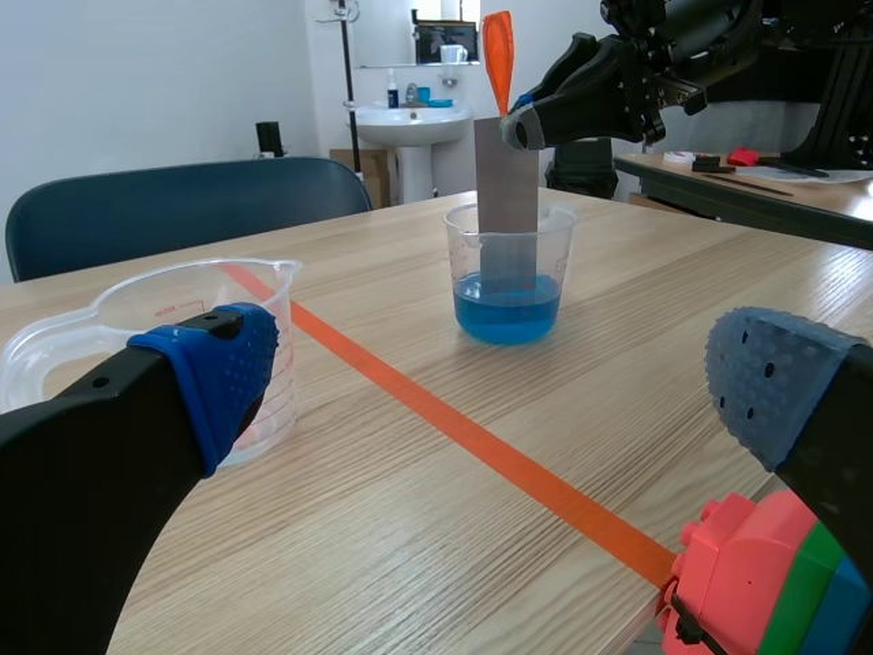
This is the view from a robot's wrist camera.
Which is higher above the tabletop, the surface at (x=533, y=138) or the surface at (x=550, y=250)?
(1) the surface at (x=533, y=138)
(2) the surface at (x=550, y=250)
1
